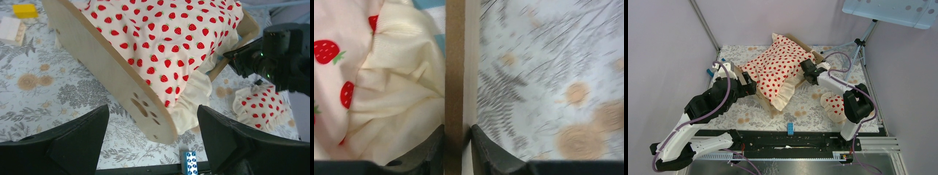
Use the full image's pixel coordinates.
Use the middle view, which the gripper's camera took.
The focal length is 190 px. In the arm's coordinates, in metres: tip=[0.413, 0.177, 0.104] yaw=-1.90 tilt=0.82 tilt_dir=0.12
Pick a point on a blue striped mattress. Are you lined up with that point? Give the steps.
Blue striped mattress: pixel (435, 13)
Going straight down, the gripper lands at: (491, 109)
Offset right in the image: about -0.070 m
Offset up in the image: about 0.120 m
Image right, in the arm's axes = (cos(yaw), sin(yaw)) = (cos(-1.90), sin(-1.90)) = (-0.323, -0.946)
Image up, in the arm's axes = (-sin(yaw), cos(yaw)) = (0.946, -0.323)
Move = offset right * image right + offset up * image up = -0.070 * (-0.323, -0.946) + 0.120 * (0.946, -0.323) = (0.136, 0.027) m
New position = tip + move = (0.413, 0.177) + (0.136, 0.027) = (0.549, 0.204) m
Length of the move = sqrt(0.136^2 + 0.027^2) = 0.139 m
Lined up (within 0.02 m)? 0.139 >= 0.02, so no
